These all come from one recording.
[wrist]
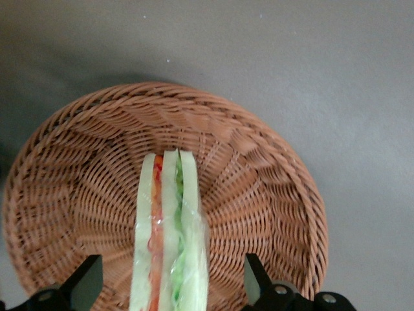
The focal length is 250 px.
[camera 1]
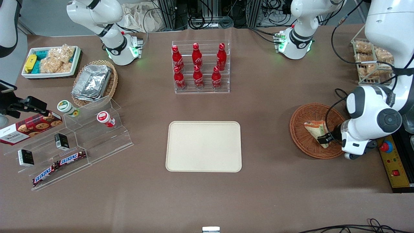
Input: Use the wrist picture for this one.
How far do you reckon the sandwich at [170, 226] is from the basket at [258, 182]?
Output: approx. 9.8cm
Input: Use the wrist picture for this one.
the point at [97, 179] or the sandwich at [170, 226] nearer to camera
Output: the sandwich at [170, 226]
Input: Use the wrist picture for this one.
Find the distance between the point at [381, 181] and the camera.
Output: approx. 24.6cm
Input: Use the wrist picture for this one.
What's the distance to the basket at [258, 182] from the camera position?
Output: approx. 23.5cm
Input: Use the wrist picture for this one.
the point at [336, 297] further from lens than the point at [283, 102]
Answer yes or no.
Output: no
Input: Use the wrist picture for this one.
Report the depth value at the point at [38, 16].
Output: approx. 22.6cm
